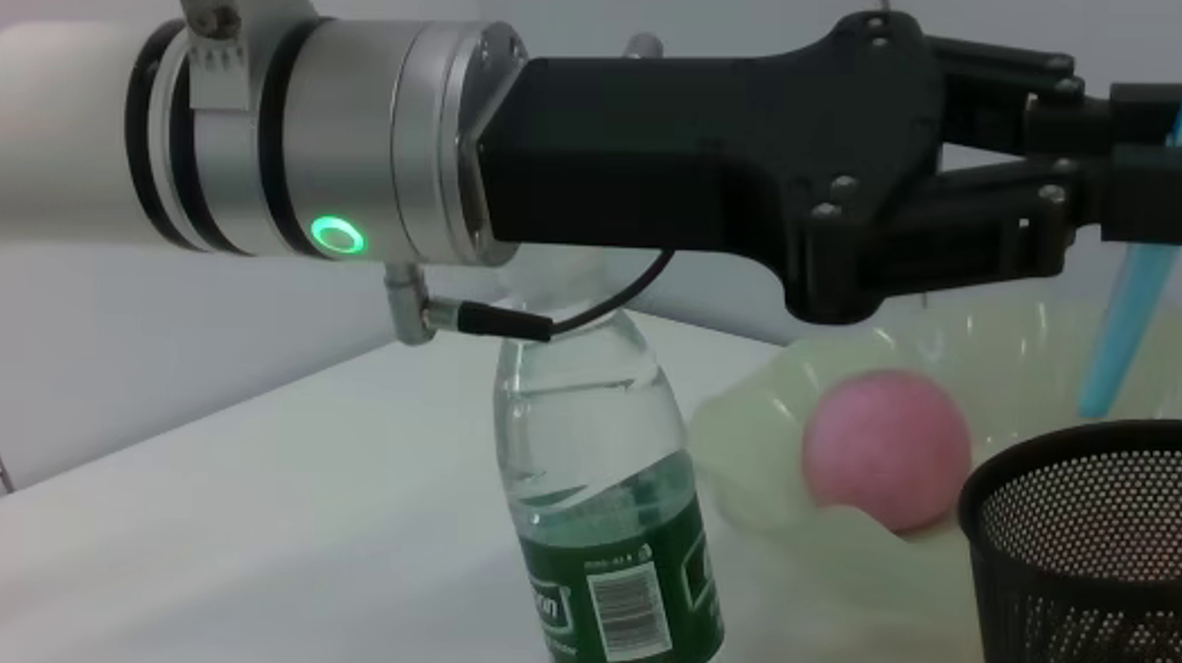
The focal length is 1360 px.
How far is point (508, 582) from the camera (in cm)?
58.0
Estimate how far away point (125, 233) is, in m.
0.368
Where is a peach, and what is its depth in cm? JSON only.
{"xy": [889, 452], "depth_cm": 51.5}
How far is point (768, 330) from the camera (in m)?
0.783
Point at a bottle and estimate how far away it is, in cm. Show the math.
Position in the image: (610, 553)
Opposite edges: (526, 558), (700, 521)
Apparent size = √((700 - 526)² + (558 - 521)²) = 178 px
Actual size ≈ 5.6 cm
Distance = focal length × actual size / apparent size = 1360 × 5.6 / 178 = 42.8 cm
